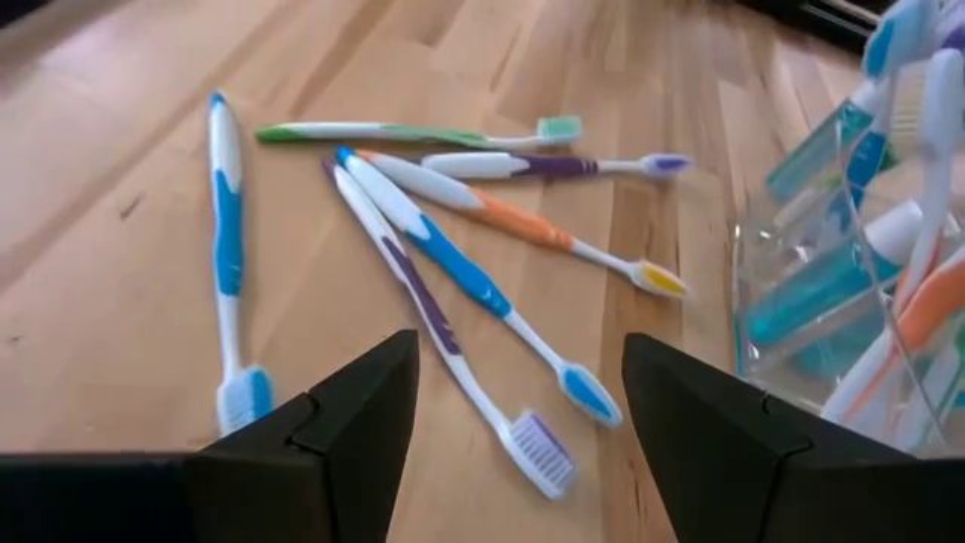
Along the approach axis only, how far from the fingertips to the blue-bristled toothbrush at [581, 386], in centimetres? 8.2 centimetres
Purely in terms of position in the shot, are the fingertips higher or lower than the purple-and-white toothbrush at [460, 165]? lower
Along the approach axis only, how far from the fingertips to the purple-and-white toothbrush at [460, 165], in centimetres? 17.1 centimetres
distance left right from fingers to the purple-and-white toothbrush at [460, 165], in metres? 0.024 metres left
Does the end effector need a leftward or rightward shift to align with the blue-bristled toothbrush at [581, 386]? right
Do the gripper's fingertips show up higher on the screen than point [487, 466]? yes
